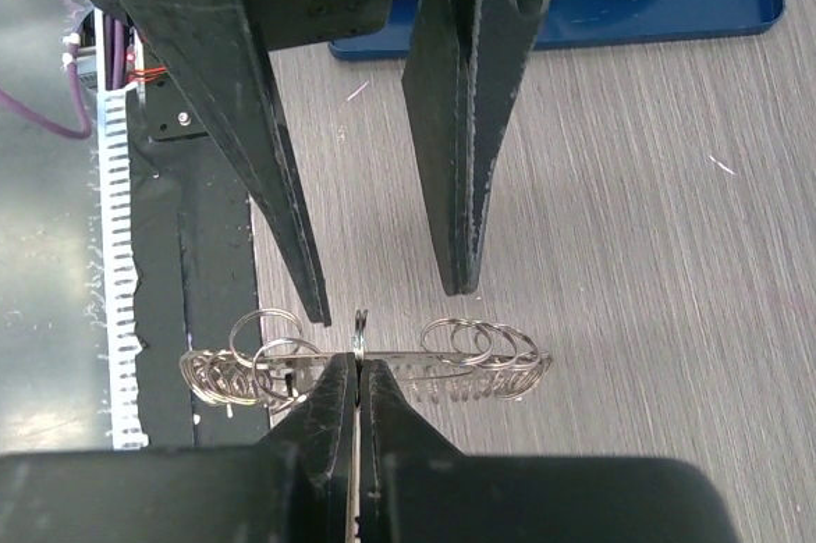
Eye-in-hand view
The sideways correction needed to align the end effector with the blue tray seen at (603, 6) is 18.9cm right.
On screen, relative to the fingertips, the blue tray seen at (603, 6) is higher.
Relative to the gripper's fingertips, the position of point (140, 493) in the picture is lower.
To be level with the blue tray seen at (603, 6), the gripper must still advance 38.5cm.
